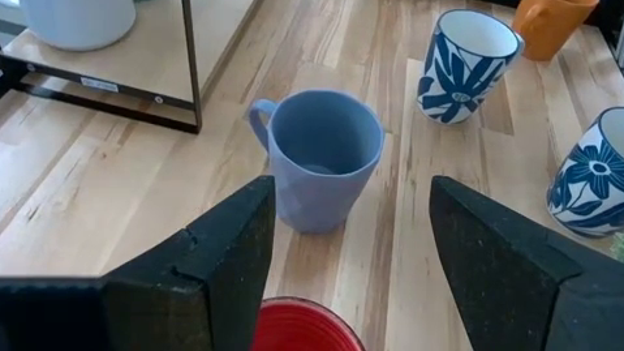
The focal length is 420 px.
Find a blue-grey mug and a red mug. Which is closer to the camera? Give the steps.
Blue-grey mug: pixel (322, 133), depth: about 37.3 cm
Red mug: pixel (301, 328), depth: about 23.8 cm
Depths: 23.8 < 37.3
Closer to the camera: red mug
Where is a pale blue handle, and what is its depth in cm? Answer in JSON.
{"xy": [263, 106], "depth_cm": 35.0}
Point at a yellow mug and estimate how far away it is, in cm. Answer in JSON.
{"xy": [559, 0], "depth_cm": 53.0}
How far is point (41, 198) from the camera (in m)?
0.35
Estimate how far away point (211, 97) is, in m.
0.46
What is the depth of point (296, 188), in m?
0.31
